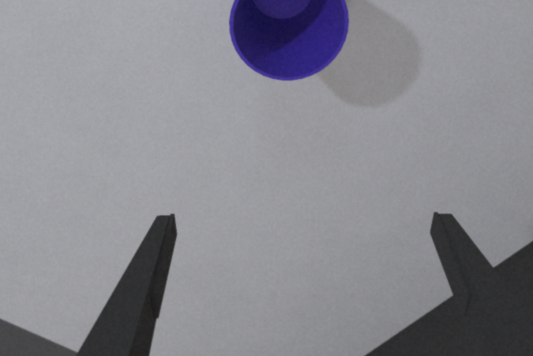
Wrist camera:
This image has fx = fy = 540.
- Can you tell me the distance from the gripper's fingers to the cup?
- Approximately 0.350 m.
- Estimate the straight-line distance from the gripper tips to the spot at pixel (139,109).
- Approximately 0.402 m.
